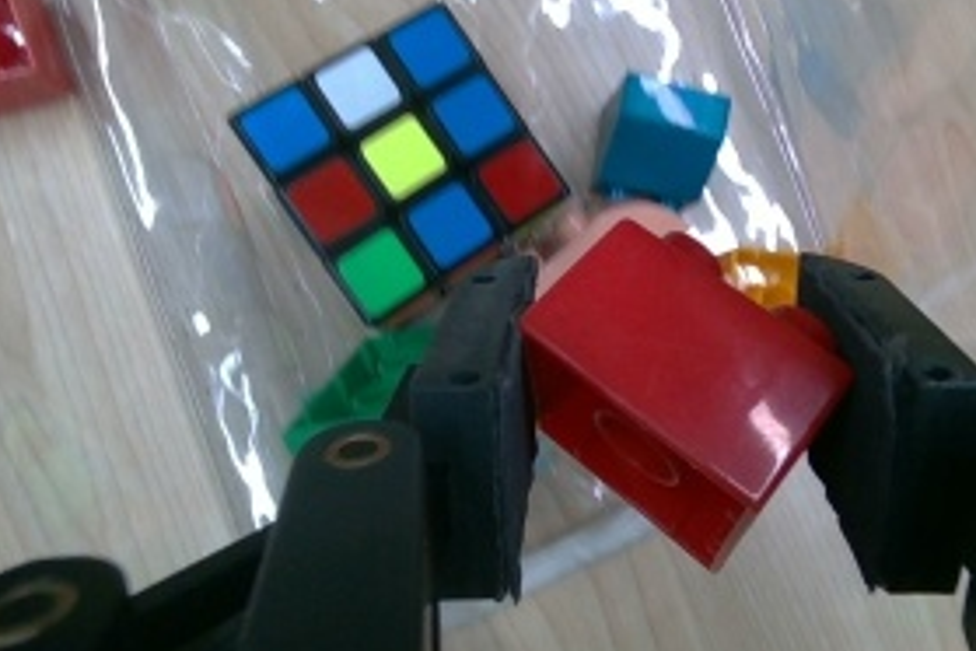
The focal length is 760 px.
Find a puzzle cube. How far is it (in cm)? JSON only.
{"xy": [397, 159], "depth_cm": 16.9}
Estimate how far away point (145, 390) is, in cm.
20.5
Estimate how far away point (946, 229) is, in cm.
26.8
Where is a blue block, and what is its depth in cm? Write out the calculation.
Location: (659, 141)
Opposite edges: (649, 196), (671, 86)
Apparent size = sqrt((671 - 649)**2 + (196 - 86)**2) = 112 px
Physical size ~ 3.2 cm
Distance = focal length * physical size / apparent size = 760 * 3.2 / 112 = 21.7 cm
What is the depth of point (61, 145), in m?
0.206
